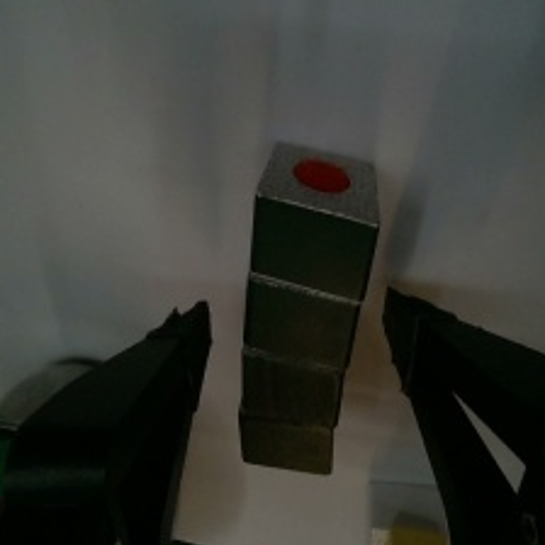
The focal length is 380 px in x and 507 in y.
1. What's the depth of the surface at [186, 336] in this frame?
About 4.6 inches
2. If I drew a straight line from the surface at [91, 349] to the surface at [358, 251], how long would it be?
About 6.5 inches
3. Figure out whether the surface at [273, 259] or the surface at [83, 390] is nearer the camera.
The surface at [83, 390]
